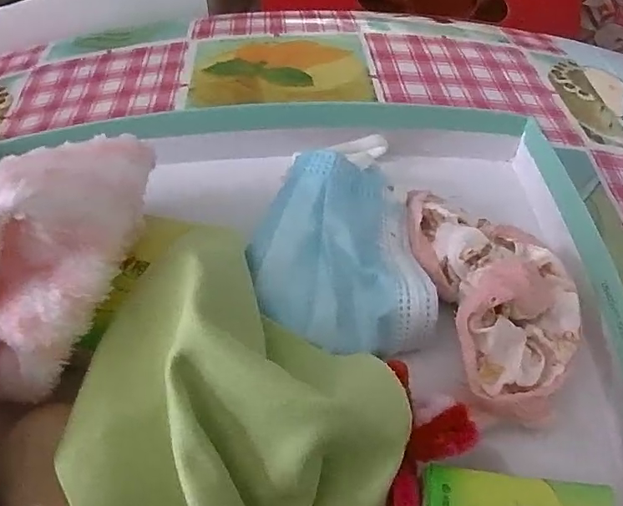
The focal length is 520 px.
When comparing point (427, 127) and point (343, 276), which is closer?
point (343, 276)

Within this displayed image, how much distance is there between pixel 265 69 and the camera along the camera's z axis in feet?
1.049

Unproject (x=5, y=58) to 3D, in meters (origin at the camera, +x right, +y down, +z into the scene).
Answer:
(-0.252, -0.182, 0.362)

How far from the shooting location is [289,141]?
9.94 inches

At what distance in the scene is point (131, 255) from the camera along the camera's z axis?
18.2 cm

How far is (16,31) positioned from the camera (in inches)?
15.73

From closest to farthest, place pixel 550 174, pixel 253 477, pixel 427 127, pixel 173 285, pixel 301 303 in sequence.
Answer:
1. pixel 253 477
2. pixel 173 285
3. pixel 301 303
4. pixel 550 174
5. pixel 427 127

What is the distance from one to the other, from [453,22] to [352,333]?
13.00 inches

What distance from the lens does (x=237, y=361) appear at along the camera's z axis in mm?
121

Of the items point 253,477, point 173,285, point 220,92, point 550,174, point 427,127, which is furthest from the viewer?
point 220,92

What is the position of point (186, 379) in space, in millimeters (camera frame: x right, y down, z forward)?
(-31, 31, 122)

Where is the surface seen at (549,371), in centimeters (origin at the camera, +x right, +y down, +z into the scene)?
(8.4, 3.8, 16.2)

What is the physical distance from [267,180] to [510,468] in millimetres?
165

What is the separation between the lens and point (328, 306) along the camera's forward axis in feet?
0.555

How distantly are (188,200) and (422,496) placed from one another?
16.6cm

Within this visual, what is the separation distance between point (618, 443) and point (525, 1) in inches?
18.04

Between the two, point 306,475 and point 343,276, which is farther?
point 343,276

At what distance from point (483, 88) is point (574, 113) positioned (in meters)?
0.065

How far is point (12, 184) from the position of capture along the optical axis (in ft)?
0.406

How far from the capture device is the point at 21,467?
0.137 metres

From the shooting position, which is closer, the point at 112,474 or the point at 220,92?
the point at 112,474

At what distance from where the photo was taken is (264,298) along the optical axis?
6.88 inches

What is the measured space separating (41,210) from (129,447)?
70mm
